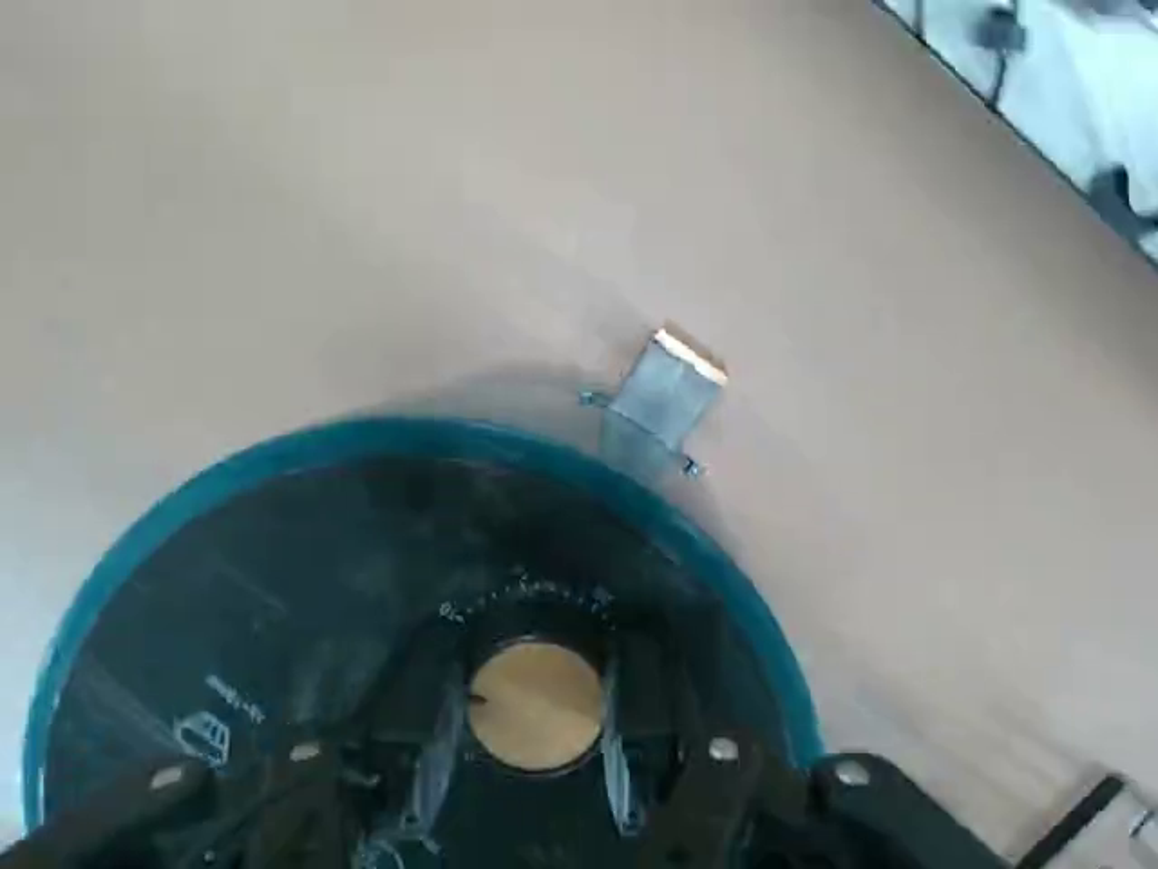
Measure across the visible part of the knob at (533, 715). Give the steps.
Physical span ≈ 3.0 cm
Endpoints: (518, 768), (554, 643)
Span in pixels = √((554 - 518)² + (768 - 643)²) = 130 px
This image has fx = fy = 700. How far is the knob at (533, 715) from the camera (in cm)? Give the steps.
Distance from the camera = focal length × physical span / span in pixels = 700 × 3.0 / 130 = 16.2 cm
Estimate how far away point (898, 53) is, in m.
0.406
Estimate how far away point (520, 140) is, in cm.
41.5
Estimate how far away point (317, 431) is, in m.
0.171
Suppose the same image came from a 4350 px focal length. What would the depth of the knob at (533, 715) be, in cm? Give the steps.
Distance from the camera = focal length × physical span / span in pixels = 4350 × 3.0 / 130 = 100.4 cm
